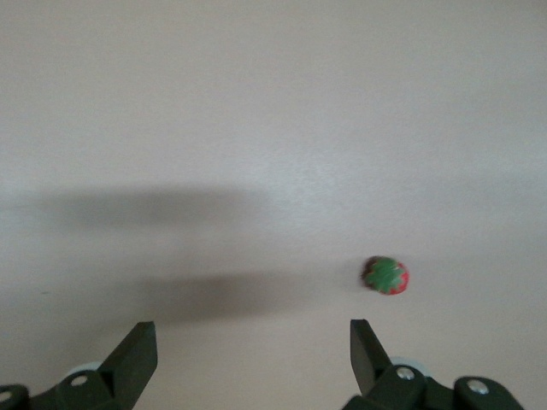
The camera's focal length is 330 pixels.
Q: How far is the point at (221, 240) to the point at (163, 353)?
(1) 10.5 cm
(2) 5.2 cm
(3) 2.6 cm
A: (1)
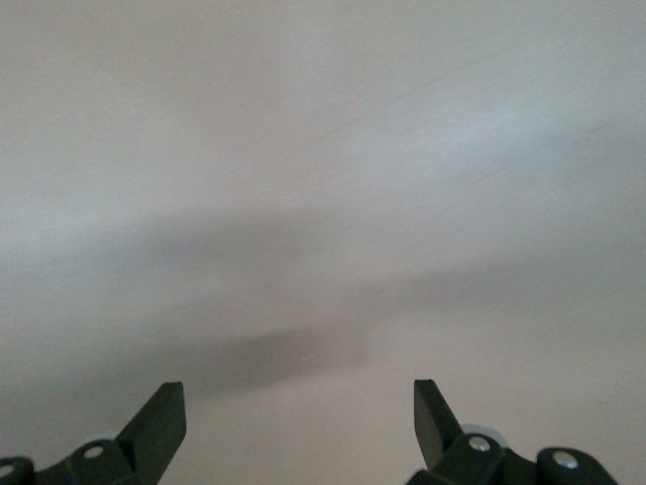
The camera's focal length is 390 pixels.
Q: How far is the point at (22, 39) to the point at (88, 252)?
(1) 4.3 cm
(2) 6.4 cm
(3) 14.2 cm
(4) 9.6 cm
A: (3)
